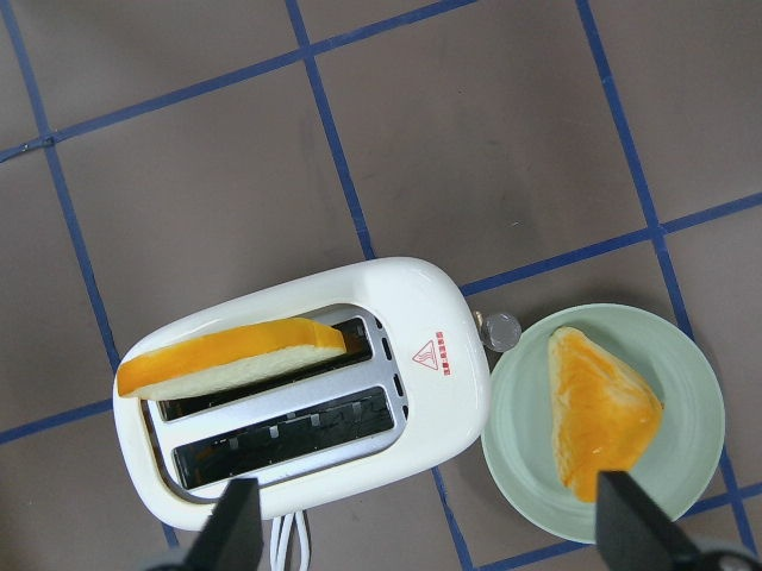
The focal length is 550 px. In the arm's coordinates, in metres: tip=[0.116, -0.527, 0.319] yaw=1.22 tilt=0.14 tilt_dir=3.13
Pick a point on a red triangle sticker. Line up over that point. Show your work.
Red triangle sticker: pixel (426, 357)
Where the gripper would land: (418, 398)
Offset right in the image ≈ 0.004 m
Offset up in the image ≈ 0.023 m
Image right, in the arm's axes = (cos(yaw), sin(yaw)) = (cos(1.22), sin(1.22)) = (0.344, 0.939)
Image up, in the arm's axes = (-sin(yaw), cos(yaw)) = (-0.939, 0.344)
Move = offset right × image right + offset up × image up = 0.004 × (0.344, 0.939) + 0.023 × (-0.939, 0.344) = (-0.020, 0.012) m
New position = tip + move = (0.116, -0.527) + (-0.020, 0.012) = (0.096, -0.515) m
Distance to move = √((-0.020)² + 0.012²) = 0.023 m
Lined up before moving (within 0.02 m)? 0.023 ≥ 0.02, so no
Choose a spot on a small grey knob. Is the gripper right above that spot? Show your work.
Small grey knob: pixel (498, 327)
Where the gripper would land: (418, 398)
Offset right in the image ≈ 0.049 m
Offset up in the image ≈ 0.039 m
Image right, in the arm's axes = (cos(yaw), sin(yaw)) = (cos(1.22), sin(1.22)) = (0.344, 0.939)
Image up, in the arm's axes = (-sin(yaw), cos(yaw)) = (-0.939, 0.344)
Move = offset right × image right + offset up × image up = 0.049 × (0.344, 0.939) + 0.039 × (-0.939, 0.344) = (-0.020, 0.059) m
New position = tip + move = (0.116, -0.527) + (-0.020, 0.059) = (0.096, -0.468) m
Distance to move = √((-0.020)² + 0.059²) = 0.062 m
Lined up (within 0.02 m)? 0.062 ≥ 0.02, so no
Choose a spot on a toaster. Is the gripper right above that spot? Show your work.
Toaster: pixel (348, 425)
Where the gripper would land: (418, 398)
Offset right in the image ≈ -0.043 m
Offset up in the image ≈ -0.019 m
Image right, in the arm's axes = (cos(yaw), sin(yaw)) = (cos(1.22), sin(1.22)) = (0.344, 0.939)
Image up, in the arm's axes = (-sin(yaw), cos(yaw)) = (-0.939, 0.344)
Move = offset right × image right + offset up × image up = -0.043 × (0.344, 0.939) + (-0.019) × (-0.939, 0.344) = (0.003, -0.047) m
New position = tip + move = (0.116, -0.527) + (0.003, -0.047) = (0.119, -0.574) m
Distance to move = √(0.003² + (-0.047)²) = 0.047 m
Lined up (within 0.02 m)? 0.047 ≥ 0.02, so no
